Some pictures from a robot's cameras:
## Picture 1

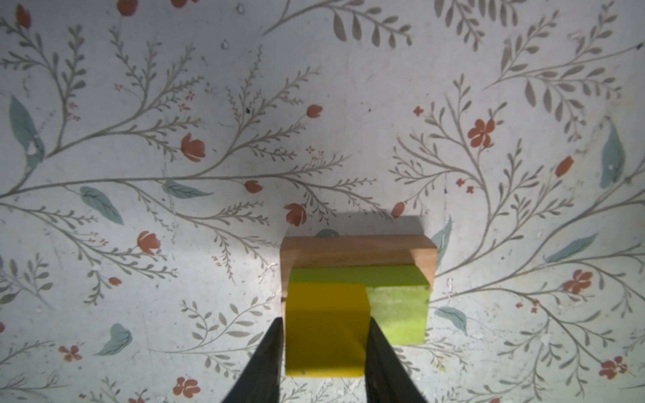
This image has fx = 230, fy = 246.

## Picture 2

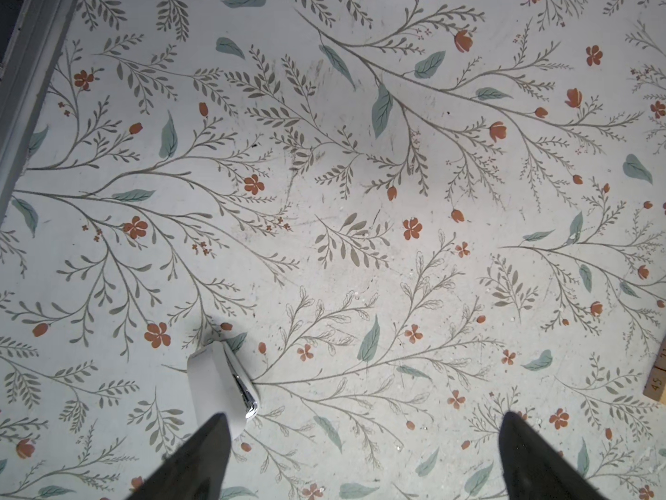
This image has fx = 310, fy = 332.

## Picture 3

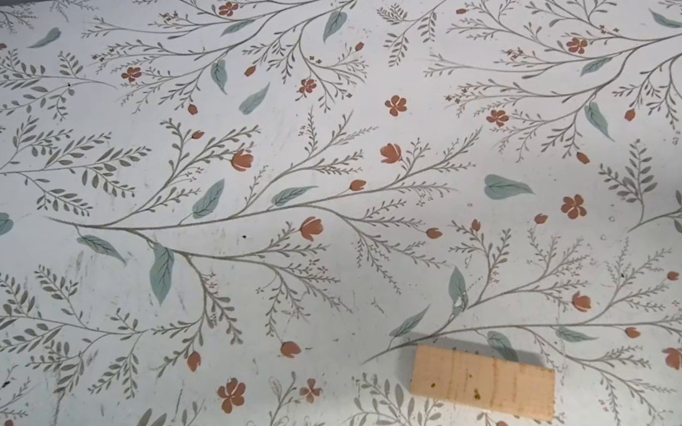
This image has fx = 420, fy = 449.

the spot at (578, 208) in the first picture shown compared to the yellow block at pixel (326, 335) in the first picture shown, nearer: The yellow block at pixel (326, 335) in the first picture shown
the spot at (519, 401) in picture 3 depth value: 7.9 inches
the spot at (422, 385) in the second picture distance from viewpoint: 9.8 inches
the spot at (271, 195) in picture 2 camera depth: 9.8 inches
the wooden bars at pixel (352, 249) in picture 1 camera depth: 4.2 inches
